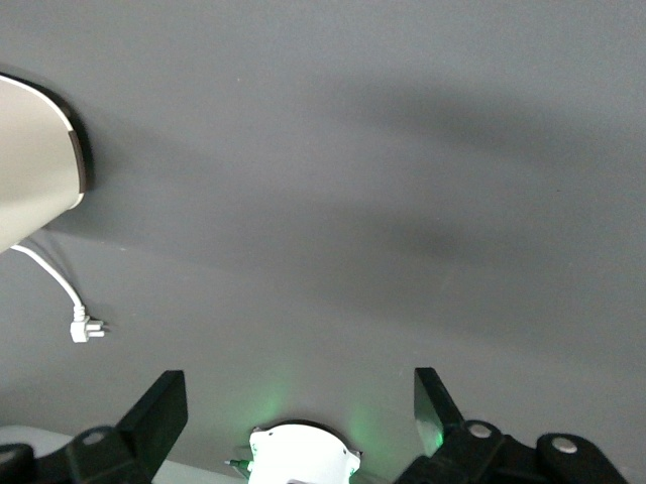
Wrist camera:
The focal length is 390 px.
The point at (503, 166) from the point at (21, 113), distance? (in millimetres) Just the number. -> 426
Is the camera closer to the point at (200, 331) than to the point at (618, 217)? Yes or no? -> No
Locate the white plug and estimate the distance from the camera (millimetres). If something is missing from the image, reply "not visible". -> (84, 327), 543 mm
